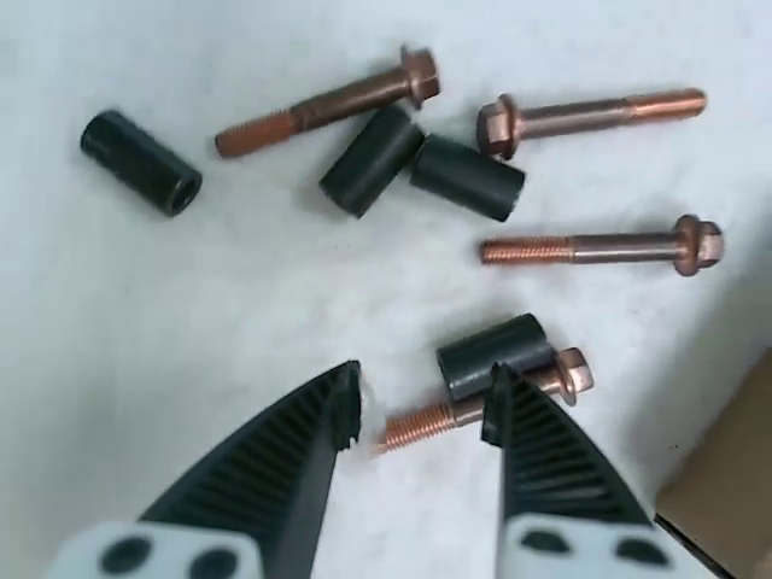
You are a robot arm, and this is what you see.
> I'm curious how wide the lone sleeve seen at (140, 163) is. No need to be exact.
16 mm
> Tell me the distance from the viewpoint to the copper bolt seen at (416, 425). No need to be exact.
178 mm
